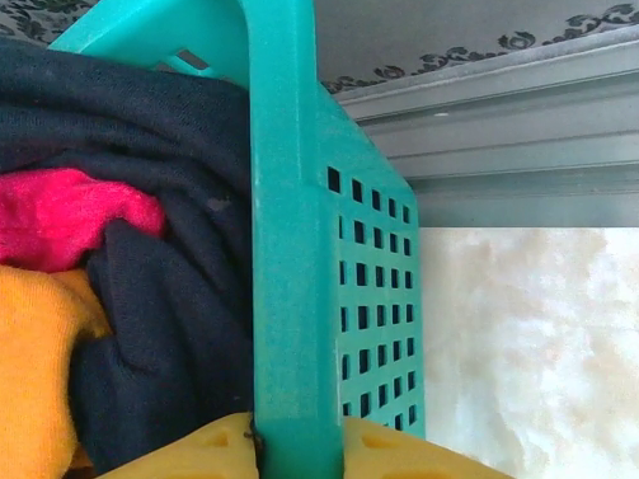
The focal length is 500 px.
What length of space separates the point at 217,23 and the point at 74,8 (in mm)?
113

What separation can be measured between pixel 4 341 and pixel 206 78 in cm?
8.0

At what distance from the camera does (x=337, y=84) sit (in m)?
0.244

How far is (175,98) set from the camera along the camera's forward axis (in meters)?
0.122

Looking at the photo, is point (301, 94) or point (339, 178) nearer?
point (301, 94)

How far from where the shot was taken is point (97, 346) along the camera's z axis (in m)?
0.113

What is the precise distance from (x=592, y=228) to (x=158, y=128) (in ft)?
0.405

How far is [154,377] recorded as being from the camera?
0.348ft

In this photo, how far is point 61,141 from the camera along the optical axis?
0.406ft

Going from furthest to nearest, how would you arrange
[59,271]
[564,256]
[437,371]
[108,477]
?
[437,371]
[564,256]
[59,271]
[108,477]

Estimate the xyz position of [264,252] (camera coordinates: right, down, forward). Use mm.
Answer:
(-9, 2, 84)

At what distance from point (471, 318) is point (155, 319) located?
0.339 feet

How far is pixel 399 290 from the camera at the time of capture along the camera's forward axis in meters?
0.147

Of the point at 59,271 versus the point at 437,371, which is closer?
the point at 59,271

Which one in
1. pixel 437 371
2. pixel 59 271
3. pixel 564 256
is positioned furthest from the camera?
pixel 437 371

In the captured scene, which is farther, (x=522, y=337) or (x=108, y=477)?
(x=522, y=337)

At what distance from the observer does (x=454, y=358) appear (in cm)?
17.0

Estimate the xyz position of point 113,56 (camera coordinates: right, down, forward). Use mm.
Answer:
(-54, -48, 131)

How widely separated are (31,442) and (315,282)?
7.3 centimetres

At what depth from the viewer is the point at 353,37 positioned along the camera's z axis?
0.197 meters

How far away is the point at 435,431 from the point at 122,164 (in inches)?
5.22

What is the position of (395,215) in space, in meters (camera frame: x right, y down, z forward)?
(0.023, -0.007, 0.151)

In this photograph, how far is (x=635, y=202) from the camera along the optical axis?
0.482 feet
